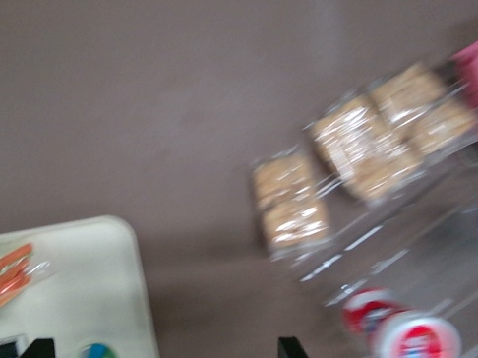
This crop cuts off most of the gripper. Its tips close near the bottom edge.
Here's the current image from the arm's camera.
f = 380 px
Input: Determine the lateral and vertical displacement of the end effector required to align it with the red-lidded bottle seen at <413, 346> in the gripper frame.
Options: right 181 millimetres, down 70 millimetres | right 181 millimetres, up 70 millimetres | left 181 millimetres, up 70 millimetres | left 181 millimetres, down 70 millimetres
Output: right 181 millimetres, down 70 millimetres
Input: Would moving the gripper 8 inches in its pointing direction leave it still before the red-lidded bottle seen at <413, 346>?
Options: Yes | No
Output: No
